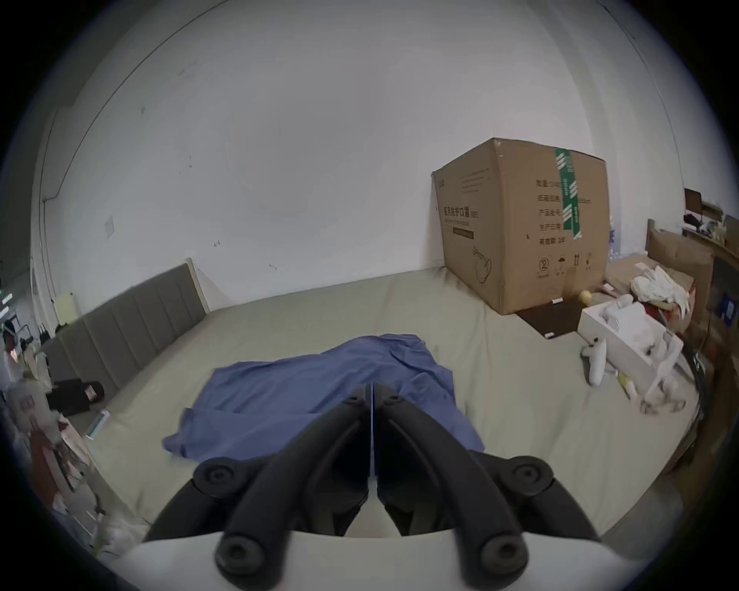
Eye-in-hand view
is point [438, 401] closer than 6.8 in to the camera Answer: No
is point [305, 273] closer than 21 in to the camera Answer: No
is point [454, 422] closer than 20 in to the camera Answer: Yes
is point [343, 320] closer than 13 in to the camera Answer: No
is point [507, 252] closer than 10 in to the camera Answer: No
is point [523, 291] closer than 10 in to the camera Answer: No
